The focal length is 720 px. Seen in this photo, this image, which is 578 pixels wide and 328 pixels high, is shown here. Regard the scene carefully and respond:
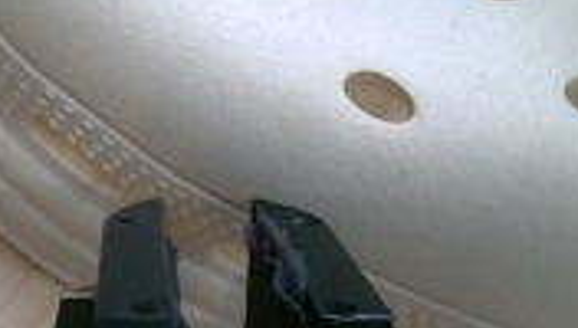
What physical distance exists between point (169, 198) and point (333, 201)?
0.025m

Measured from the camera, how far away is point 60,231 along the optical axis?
0.382 ft

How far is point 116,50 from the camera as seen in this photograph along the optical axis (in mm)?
104

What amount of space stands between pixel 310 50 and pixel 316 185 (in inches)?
0.74

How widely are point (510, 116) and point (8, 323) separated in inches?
3.57

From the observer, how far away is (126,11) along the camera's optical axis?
0.105 meters

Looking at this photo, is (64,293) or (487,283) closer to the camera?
(487,283)

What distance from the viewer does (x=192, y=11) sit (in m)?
0.105

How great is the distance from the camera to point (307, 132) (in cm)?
10.0

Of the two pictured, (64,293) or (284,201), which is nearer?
(284,201)

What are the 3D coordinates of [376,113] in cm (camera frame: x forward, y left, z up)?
(10.4, -1.1, 0.7)

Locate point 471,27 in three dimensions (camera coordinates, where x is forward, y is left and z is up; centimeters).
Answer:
(11.0, -2.5, 1.9)

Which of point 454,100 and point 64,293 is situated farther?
point 64,293

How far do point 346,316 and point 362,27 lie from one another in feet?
0.155

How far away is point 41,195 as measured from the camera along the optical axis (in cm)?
11.4

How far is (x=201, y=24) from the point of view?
0.343 ft

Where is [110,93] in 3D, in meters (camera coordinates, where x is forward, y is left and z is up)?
(0.106, 0.027, 0.011)

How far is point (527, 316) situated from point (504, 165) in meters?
0.021

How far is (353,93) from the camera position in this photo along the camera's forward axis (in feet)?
0.342

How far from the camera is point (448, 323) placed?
10.6cm
